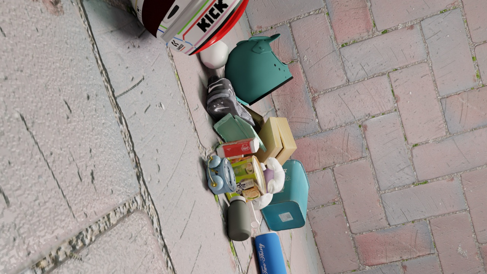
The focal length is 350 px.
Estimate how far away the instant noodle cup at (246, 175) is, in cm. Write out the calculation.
Opposite edges: (248, 156), (248, 200)
Actual size ~ 12.6 cm
Apparent size = 200 - 156 = 44 px
Distance from the camera = focal length * actual size / apparent size = 350 * 12.6 / 44 = 100.2 cm
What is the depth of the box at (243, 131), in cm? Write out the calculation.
Opposite edges: (213, 125), (265, 151)
Actual size ~ 18.0 cm
Apparent size = sqrt((265 - 213)**2 + (151 - 125)**2) = 58 px
Distance from the camera = focal length * actual size / apparent size = 350 * 18.0 / 58 = 108.6 cm
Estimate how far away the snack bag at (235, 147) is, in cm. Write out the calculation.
Opposite edges: (216, 153), (259, 145)
Actual size ~ 12.6 cm
Apparent size = sqrt((259 - 216)**2 + (153 - 145)**2) = 44 px
Distance from the camera = focal length * actual size / apparent size = 350 * 12.6 / 44 = 100.2 cm
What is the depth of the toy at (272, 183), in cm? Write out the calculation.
Opposite edges: (274, 157), (261, 209)
Actual size ~ 17.4 cm
Apparent size = sqrt((274 - 261)**2 + (209 - 157)**2) = 54 px
Distance from the camera = focal length * actual size / apparent size = 350 * 17.4 / 54 = 112.8 cm
